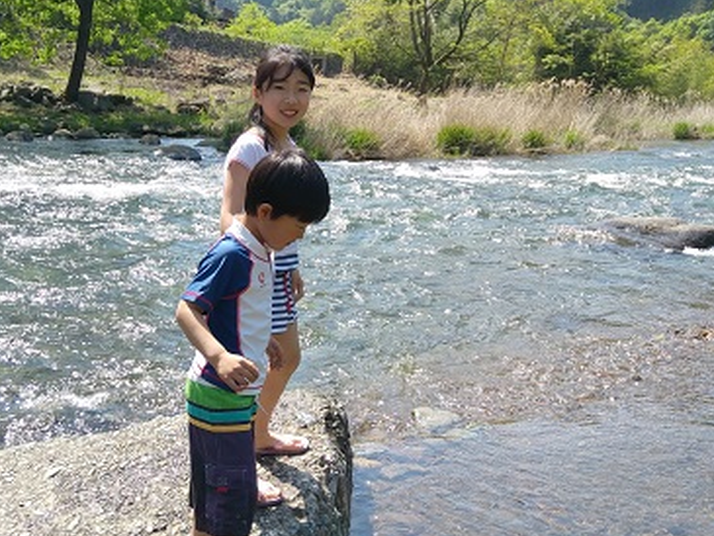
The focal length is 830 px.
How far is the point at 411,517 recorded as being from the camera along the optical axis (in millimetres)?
3304

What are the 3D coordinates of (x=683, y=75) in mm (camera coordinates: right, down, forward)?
(12740, -7557, 33763)

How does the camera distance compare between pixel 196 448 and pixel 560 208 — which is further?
pixel 560 208

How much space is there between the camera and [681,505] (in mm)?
3535

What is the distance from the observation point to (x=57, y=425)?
410 centimetres

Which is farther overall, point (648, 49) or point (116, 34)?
point (648, 49)

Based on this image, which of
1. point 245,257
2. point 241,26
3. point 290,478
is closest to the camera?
point 245,257

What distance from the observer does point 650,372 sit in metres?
5.31

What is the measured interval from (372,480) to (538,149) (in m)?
17.3

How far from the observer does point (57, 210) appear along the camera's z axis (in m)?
10.1

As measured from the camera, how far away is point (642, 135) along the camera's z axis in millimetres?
24799

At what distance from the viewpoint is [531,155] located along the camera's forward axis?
19.5 metres

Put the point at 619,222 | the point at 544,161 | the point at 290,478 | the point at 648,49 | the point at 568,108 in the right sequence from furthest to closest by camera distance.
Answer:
the point at 648,49 → the point at 568,108 → the point at 544,161 → the point at 619,222 → the point at 290,478

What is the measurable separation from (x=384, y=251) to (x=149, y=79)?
84.8ft

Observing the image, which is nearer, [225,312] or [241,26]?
[225,312]

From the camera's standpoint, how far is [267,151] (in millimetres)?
3100

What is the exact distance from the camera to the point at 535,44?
33.3 metres

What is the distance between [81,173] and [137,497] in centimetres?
1153

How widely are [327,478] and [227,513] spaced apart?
35.9 inches

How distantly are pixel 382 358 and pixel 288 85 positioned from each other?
2650mm

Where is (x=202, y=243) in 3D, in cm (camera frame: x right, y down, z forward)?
(-164, -26, 871)

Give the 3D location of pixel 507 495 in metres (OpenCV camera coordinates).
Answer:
(0.63, 0.95, 3.54)

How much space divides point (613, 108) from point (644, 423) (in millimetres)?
21933
